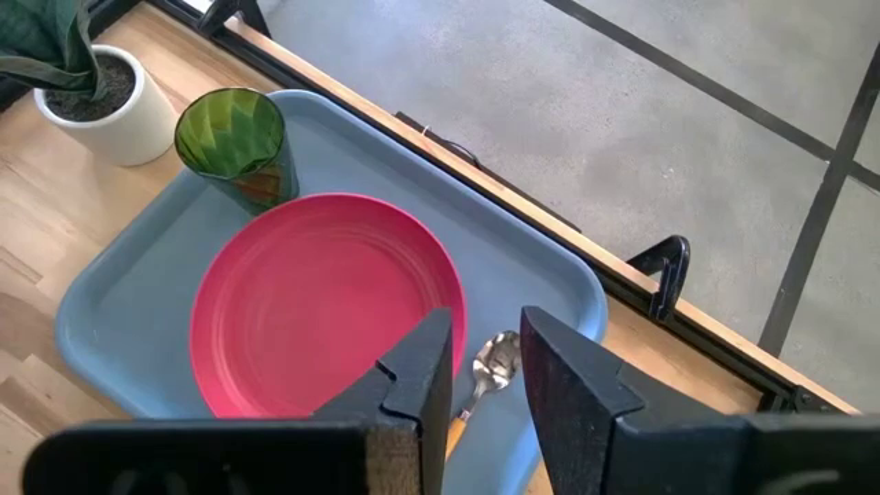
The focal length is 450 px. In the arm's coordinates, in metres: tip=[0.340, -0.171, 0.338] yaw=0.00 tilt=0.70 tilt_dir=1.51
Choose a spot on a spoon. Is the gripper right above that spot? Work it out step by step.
Spoon: at (497, 362)
Where the gripper would land: (439, 387)
Error right in the picture ~ 0.055 m
Error up in the picture ~ 0.023 m
Picture right, in the arm's axes = (cos(yaw), sin(yaw)) = (cos(0.00), sin(0.00)) = (1.000, 0.000)
Picture up, in the arm's axes = (-sin(yaw), cos(yaw)) = (0.000, 1.000)
Move = error right * picture right + error up * picture up = 0.055 * (1.000, 0.000) + 0.023 * (0.000, 1.000) = (0.055, 0.023) m
New position = tip + move = (0.340, -0.171) + (0.055, 0.023) = (0.395, -0.148) m
Distance to move = sqrt(0.055**2 + 0.023**2) = 0.060 m
Lined up (within 0.02 m)? 0.060 >= 0.02, so no
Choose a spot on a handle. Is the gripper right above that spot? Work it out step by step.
Handle: at (664, 256)
Where the gripper would land: (439, 387)
Error right in the picture ~ 0.243 m
Error up in the picture ~ 0.136 m
Picture right, in the arm's axes = (cos(yaw), sin(yaw)) = (cos(0.00), sin(0.00)) = (1.000, 0.000)
Picture up, in the arm's axes = (-sin(yaw), cos(yaw)) = (0.000, 1.000)
Move = error right * picture right + error up * picture up = 0.243 * (1.000, 0.000) + 0.136 * (0.000, 1.000) = (0.243, 0.136) m
New position = tip + move = (0.340, -0.171) + (0.243, 0.136) = (0.583, -0.035) m
Distance to move = sqrt(0.243**2 + 0.136**2) = 0.278 m
Lined up (within 0.02 m)? 0.278 >= 0.02, so no
